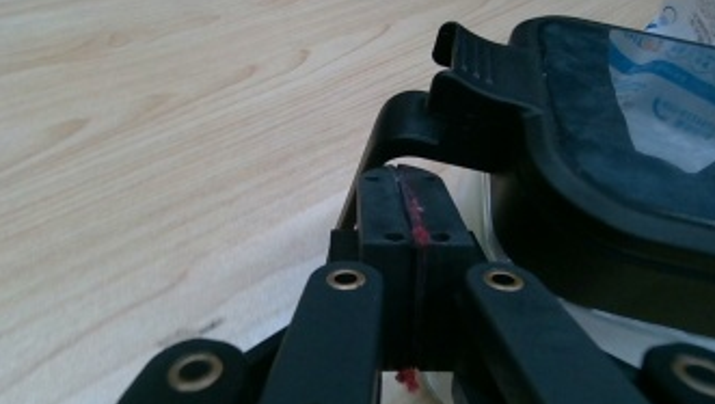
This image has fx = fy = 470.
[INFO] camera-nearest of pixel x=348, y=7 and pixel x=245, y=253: pixel x=245, y=253
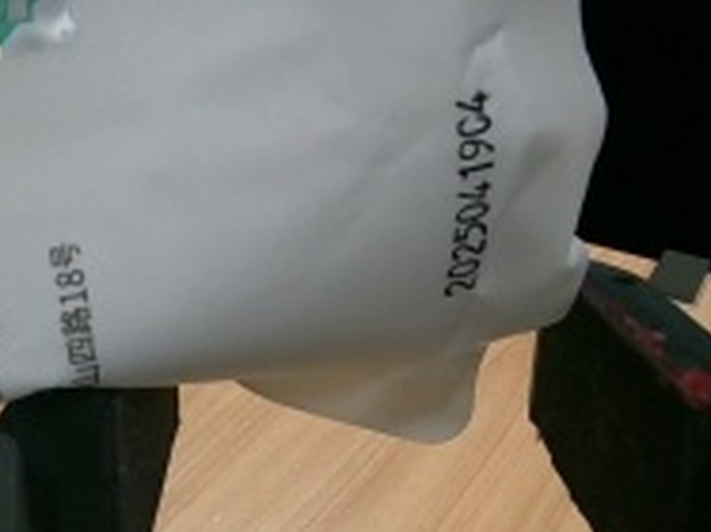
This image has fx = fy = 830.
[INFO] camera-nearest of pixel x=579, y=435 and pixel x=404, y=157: pixel x=404, y=157
